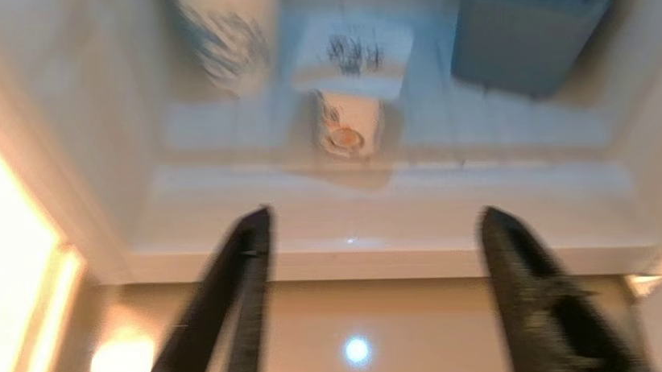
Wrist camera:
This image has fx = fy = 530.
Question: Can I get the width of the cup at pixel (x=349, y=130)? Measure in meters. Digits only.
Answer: 0.041

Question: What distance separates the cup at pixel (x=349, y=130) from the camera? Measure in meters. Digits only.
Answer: 0.328

